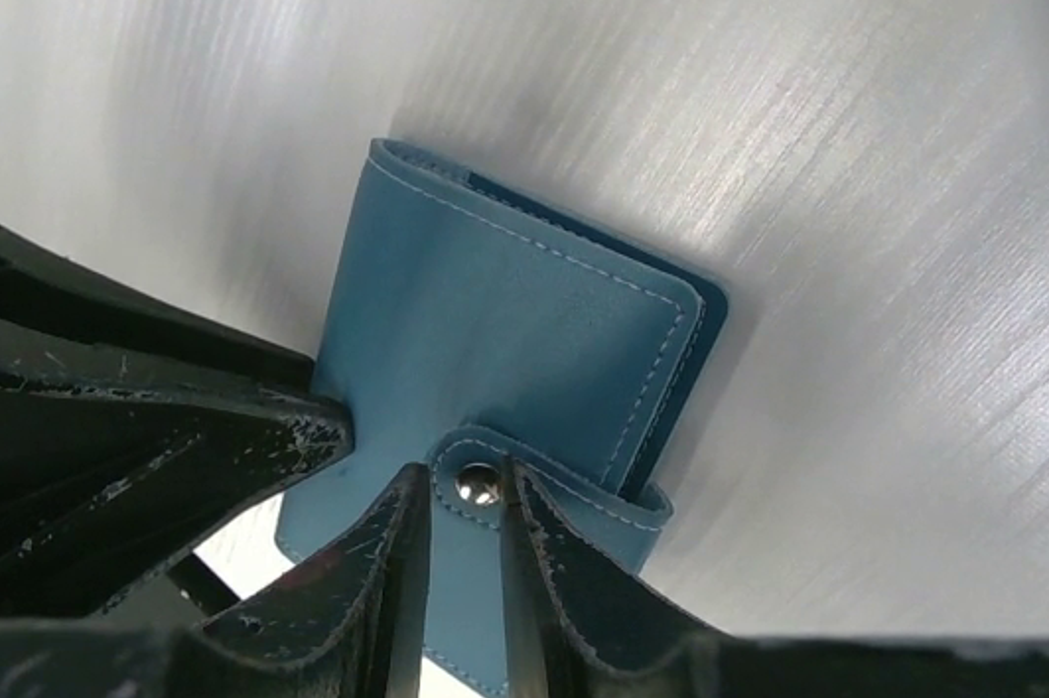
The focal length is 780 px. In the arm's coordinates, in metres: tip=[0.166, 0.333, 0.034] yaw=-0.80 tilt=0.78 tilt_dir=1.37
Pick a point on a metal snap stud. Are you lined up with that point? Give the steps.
Metal snap stud: pixel (478, 484)
Spot straight below the gripper: (484, 465)
Gap right in the image ≈ -0.001 m
Gap up in the image ≈ -0.004 m
Image right, in the arm's axes = (cos(yaw), sin(yaw)) = (cos(-0.80), sin(-0.80)) = (0.697, -0.717)
Image up, in the arm's axes = (-sin(yaw), cos(yaw)) = (0.717, 0.697)
Move = gap right * image right + gap up * image up = -0.001 * (0.697, -0.717) + (-0.004) * (0.717, 0.697) = (-0.004, -0.002) m
New position = tip + move = (0.166, 0.333) + (-0.004, -0.002) = (0.162, 0.331) m
Length of the move = sqrt((-0.004)^2 + (-0.002)^2) = 0.004 m
Lined up (within 0.02 m)? 0.004 < 0.02, so yes
